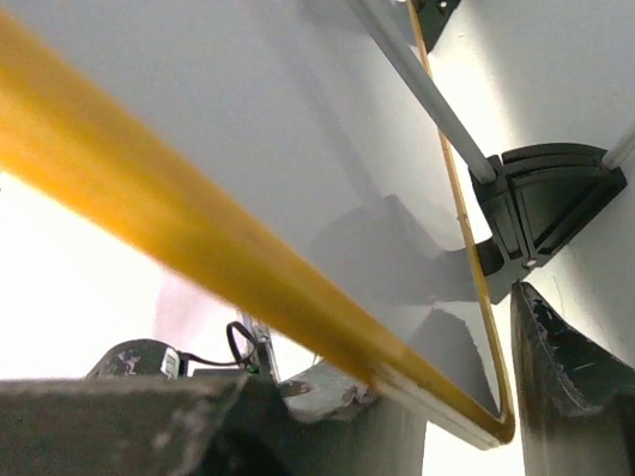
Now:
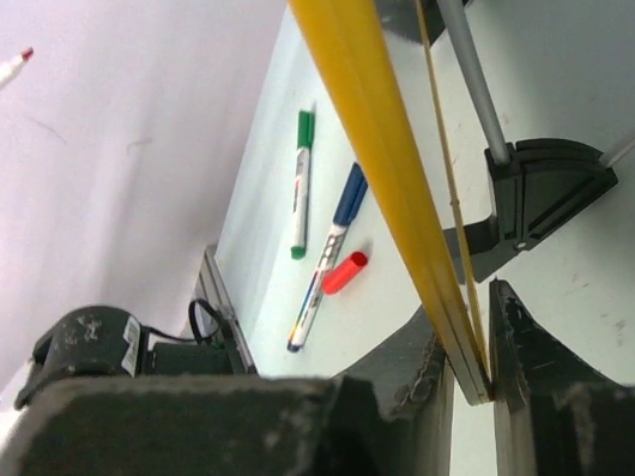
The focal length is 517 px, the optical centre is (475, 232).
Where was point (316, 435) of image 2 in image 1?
on the gripper
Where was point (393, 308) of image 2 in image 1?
hidden
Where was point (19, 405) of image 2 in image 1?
hidden
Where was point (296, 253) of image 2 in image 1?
hidden
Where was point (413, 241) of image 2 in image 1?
moved
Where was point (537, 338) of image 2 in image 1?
on the gripper
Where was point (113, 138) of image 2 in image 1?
hidden
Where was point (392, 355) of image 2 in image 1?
on the gripper
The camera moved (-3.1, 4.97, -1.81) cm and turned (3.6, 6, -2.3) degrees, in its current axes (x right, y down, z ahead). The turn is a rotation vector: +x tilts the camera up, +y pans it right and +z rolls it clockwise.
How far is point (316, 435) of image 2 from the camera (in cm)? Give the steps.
Same point in image 1: it moves with the camera, so can't triangulate
Depth ≈ 3.3 cm
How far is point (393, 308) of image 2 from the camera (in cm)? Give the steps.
Same point in image 1: hidden, so can't triangulate
Depth ≈ 27.1 cm
